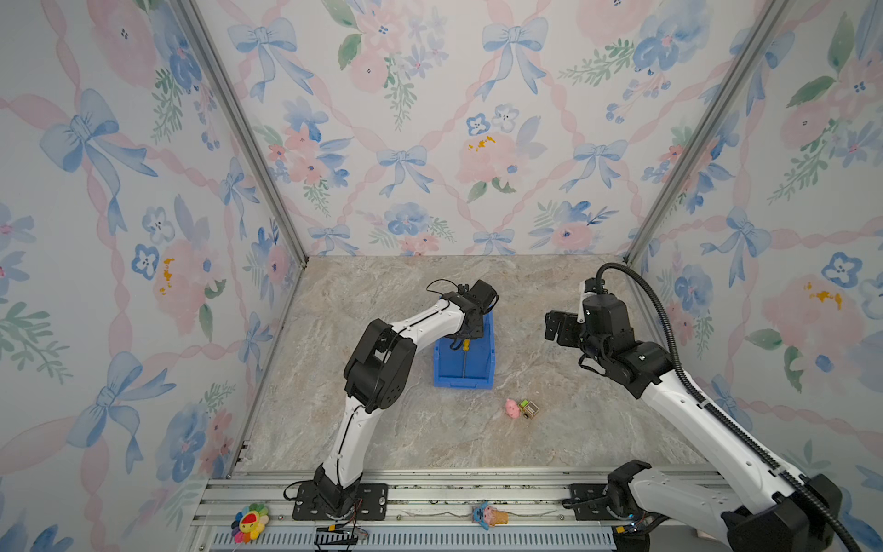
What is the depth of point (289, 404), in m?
0.901
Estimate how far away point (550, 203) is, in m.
1.090
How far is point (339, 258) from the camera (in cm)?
123.1
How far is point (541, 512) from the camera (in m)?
0.751
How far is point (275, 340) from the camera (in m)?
1.076
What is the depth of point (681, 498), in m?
0.543
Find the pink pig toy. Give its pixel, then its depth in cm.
(511, 408), 86.1 cm
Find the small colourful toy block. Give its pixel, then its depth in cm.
(528, 410), 85.2 cm
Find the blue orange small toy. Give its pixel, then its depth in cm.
(491, 515), 71.3 cm
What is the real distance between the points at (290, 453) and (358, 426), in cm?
35.9
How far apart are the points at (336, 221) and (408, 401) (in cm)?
63.5
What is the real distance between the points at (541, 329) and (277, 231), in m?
0.894
